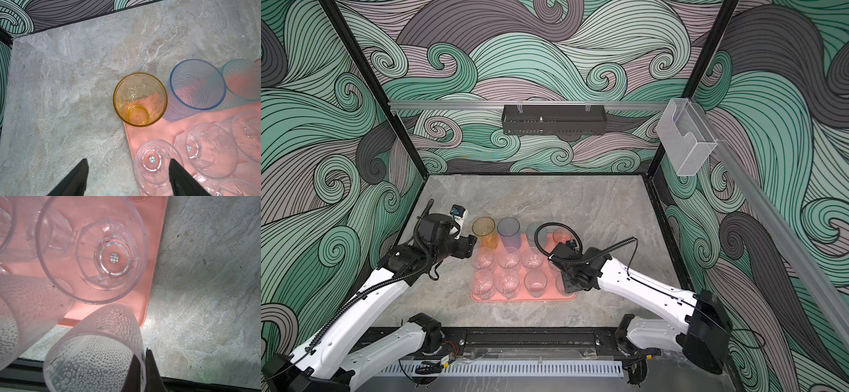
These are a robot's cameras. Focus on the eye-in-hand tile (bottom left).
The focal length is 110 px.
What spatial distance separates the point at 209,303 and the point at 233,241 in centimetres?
10.4

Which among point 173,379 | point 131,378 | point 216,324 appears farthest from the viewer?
point 173,379

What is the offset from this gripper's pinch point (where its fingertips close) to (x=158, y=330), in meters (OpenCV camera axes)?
(0.043, 0.012, 0.104)

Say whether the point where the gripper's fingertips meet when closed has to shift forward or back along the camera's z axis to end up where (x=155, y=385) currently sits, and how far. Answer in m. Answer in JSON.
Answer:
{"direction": "back", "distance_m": 0.036}

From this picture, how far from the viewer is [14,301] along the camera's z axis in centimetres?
9.6

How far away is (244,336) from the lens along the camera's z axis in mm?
196

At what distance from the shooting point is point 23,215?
0.563 ft

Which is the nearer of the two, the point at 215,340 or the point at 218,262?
the point at 218,262

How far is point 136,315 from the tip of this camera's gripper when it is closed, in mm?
97

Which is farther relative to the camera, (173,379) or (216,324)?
(173,379)

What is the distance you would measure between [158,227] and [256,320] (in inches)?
9.74

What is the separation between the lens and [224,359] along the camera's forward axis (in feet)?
0.675

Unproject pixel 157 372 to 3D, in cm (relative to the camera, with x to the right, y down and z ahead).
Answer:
(1.7, 4.6, 6.8)

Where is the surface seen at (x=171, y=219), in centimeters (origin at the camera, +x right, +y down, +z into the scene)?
(6.4, -10.9, 16.5)

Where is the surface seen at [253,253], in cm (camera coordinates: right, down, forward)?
(21.2, -6.5, 16.9)

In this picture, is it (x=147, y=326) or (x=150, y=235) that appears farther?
(x=147, y=326)

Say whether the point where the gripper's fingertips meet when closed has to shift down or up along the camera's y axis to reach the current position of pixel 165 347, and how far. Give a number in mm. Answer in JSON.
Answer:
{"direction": "down", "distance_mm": 45}

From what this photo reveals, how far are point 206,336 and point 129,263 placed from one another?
0.630 feet

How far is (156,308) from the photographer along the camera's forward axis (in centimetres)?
19.2

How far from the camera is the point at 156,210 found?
6.33 inches

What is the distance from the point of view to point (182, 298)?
187 mm

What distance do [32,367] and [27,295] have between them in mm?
182

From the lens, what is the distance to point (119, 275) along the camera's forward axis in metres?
0.180

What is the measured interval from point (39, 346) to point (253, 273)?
1.313 ft

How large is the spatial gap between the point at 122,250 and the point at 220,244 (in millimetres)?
163

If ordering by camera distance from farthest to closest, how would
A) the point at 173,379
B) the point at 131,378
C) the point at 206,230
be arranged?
1. the point at 173,379
2. the point at 206,230
3. the point at 131,378

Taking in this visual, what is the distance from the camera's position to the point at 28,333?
104 mm
